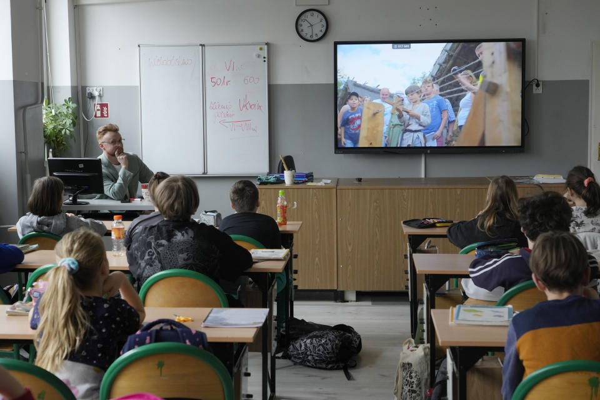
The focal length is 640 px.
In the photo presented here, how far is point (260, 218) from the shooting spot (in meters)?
3.78

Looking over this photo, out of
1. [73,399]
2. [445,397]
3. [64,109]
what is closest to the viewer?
[73,399]

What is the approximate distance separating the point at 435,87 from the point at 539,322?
532 cm

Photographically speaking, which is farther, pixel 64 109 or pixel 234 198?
pixel 64 109

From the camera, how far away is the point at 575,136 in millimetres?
6879

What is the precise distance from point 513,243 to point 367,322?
72.3 inches

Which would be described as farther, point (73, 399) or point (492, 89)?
point (492, 89)

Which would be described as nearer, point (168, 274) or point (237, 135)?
point (168, 274)

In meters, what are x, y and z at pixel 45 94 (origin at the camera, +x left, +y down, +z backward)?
(2.72, -1.13, -6.87)

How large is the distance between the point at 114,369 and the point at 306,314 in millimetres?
3371

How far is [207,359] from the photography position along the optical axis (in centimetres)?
175

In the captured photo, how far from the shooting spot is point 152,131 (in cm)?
710

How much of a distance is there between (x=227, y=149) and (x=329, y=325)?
3.07 meters

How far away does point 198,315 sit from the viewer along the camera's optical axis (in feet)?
7.62

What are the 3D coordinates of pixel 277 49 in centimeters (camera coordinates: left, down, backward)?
(25, -164, -697)

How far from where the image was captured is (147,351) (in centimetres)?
171

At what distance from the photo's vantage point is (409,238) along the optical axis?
4.30m

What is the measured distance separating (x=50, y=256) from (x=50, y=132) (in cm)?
341

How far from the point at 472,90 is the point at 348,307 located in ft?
9.57

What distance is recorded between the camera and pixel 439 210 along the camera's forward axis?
5285 mm

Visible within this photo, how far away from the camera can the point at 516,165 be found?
22.8ft

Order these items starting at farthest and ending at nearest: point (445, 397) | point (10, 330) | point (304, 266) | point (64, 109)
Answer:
point (64, 109) → point (304, 266) → point (445, 397) → point (10, 330)

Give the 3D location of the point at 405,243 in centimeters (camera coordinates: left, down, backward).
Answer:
(-87, 36, -532)
